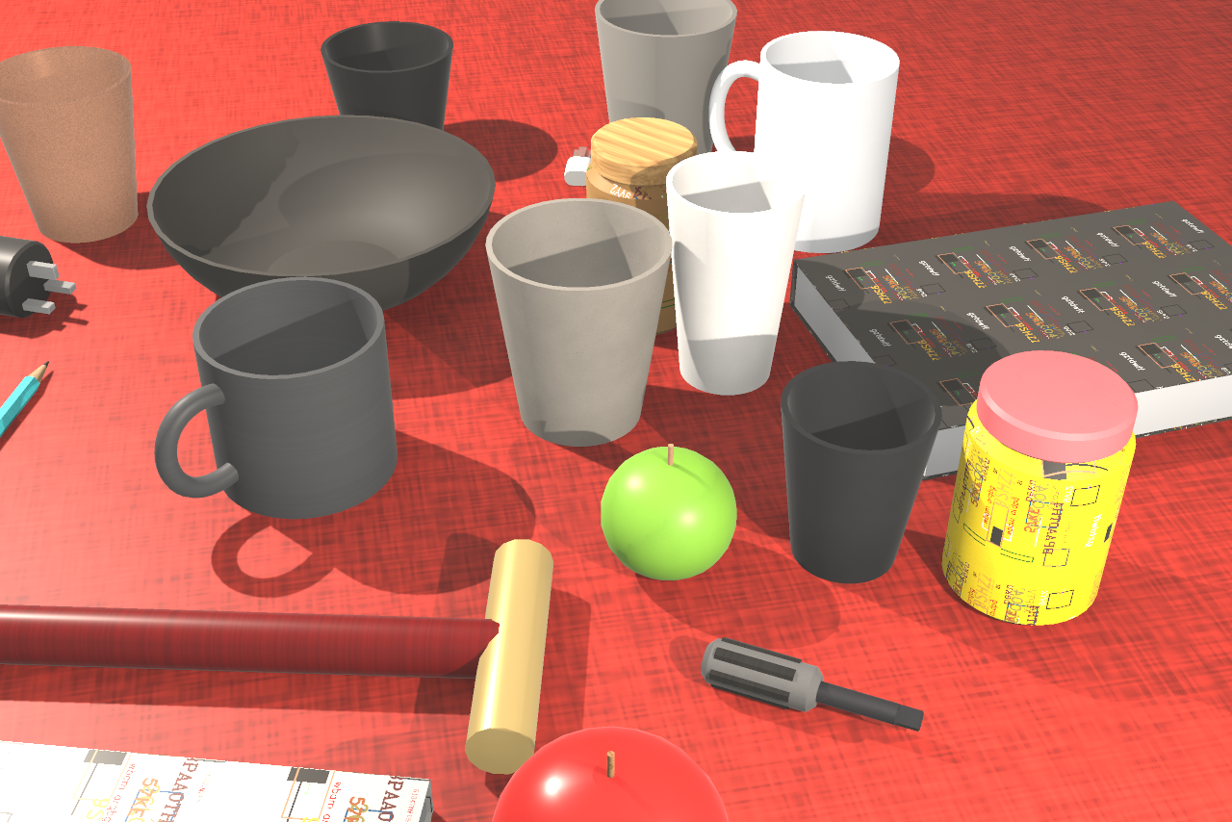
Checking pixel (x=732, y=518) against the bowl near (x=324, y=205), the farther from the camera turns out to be the bowl near (x=324, y=205).
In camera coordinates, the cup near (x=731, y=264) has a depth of 744 millimetres.
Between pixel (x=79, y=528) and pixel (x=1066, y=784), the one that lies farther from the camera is pixel (x=79, y=528).
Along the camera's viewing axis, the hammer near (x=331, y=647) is 617 millimetres out.
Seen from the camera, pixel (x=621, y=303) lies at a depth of 705 millimetres.
